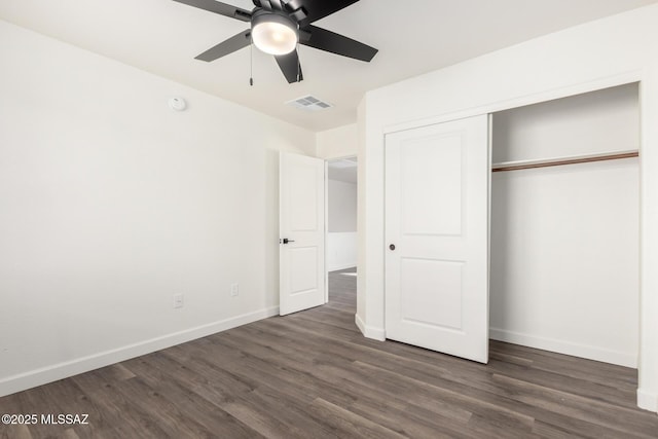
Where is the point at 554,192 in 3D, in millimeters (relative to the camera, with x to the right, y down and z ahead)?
(2118, -251, 2922)

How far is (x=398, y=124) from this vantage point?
10.4ft

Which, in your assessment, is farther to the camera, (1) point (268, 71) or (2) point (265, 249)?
(2) point (265, 249)

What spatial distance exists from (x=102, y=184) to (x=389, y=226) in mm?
2661

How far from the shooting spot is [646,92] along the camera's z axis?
81.1 inches

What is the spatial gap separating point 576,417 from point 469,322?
94cm

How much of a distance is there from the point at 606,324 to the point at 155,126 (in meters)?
4.46

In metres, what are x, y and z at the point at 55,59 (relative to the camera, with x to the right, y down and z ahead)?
(-2.15, -1.26, 2.45)

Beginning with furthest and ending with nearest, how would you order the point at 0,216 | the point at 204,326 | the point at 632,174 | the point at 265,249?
the point at 265,249
the point at 204,326
the point at 632,174
the point at 0,216

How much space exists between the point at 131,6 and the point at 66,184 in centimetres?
144

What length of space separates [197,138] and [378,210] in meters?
2.10

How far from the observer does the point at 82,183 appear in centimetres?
257

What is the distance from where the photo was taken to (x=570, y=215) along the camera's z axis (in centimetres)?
285

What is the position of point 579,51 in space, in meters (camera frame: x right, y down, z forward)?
(1.85, -1.24, 2.30)

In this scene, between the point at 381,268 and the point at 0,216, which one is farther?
the point at 381,268

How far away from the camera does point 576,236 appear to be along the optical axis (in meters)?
2.82

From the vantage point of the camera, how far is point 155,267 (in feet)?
9.87

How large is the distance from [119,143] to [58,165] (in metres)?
0.49

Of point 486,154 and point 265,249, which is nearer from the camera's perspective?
point 486,154

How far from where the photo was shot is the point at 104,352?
2.65 meters

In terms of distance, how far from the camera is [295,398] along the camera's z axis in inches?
84.4

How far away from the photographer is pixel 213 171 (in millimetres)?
3506

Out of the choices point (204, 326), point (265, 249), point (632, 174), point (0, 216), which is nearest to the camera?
point (0, 216)
